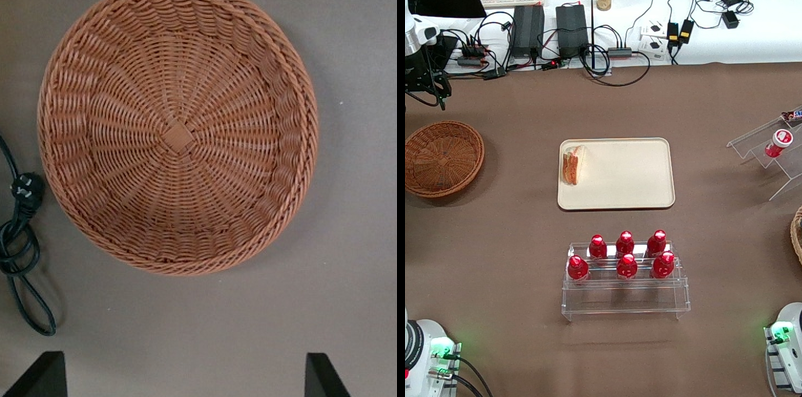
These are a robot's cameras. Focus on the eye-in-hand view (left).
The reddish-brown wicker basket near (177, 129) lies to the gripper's left.
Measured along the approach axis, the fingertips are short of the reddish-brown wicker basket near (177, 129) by 30.5 centimetres.
